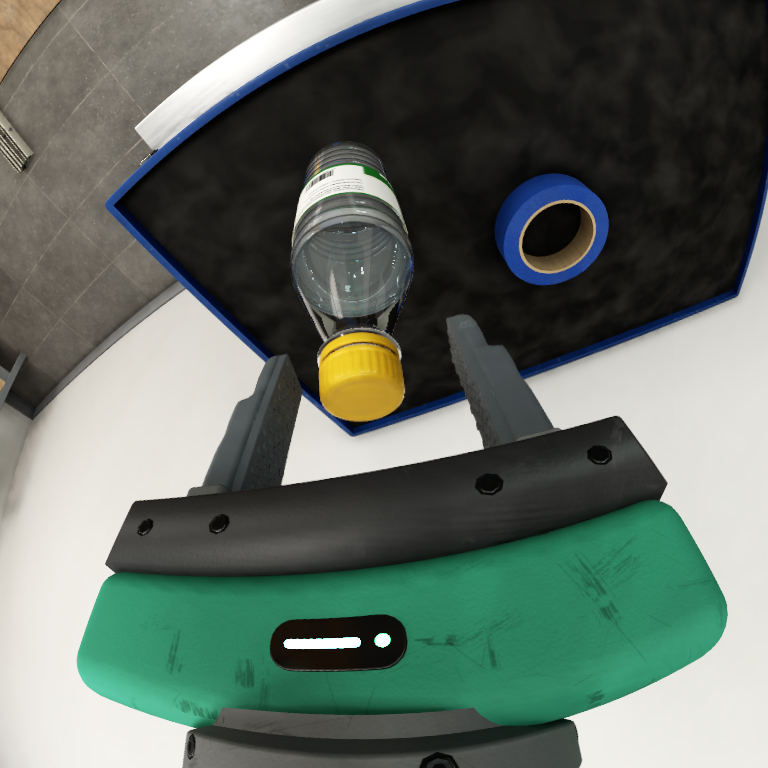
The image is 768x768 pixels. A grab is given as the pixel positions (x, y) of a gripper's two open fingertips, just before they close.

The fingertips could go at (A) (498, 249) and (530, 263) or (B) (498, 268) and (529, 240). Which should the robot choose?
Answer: B

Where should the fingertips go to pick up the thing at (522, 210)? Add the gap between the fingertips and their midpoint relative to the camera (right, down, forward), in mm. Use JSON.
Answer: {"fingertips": [[499, 269], [531, 243]], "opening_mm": 42, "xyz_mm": [129, -125, 334]}

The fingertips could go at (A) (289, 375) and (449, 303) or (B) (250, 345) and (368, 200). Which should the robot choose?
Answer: A

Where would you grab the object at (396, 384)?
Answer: [[290, 344], [423, 332]]

